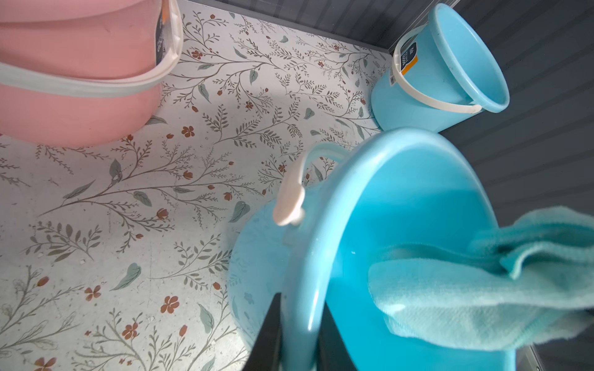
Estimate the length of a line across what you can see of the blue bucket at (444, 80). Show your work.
Real span ≈ 19.0 cm
Edges: (396, 45), (465, 119)
Span in pixels = √((465 - 396)² + (119 - 45)²) = 101 px
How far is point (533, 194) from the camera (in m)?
0.464
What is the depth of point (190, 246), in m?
0.246
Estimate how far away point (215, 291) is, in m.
0.243
